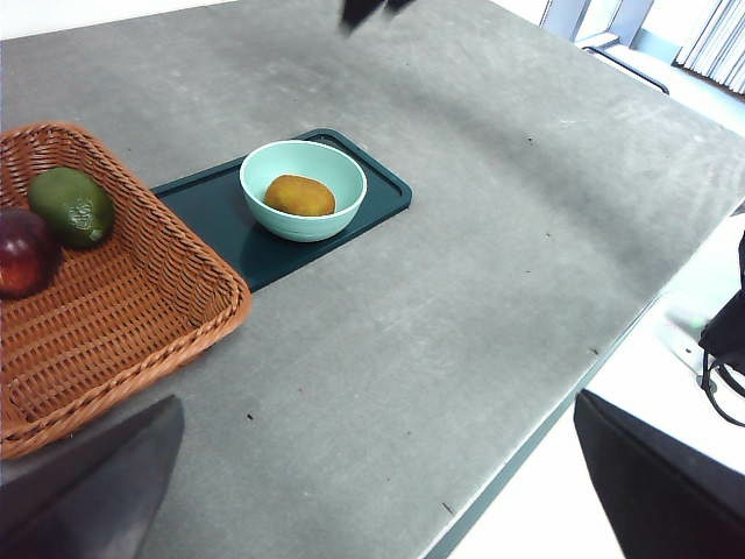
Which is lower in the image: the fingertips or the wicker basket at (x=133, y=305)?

The fingertips

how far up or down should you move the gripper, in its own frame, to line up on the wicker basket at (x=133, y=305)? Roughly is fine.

101 millimetres down

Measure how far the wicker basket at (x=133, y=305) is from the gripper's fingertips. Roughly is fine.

~373 millimetres

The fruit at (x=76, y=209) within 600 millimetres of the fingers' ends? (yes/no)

Yes

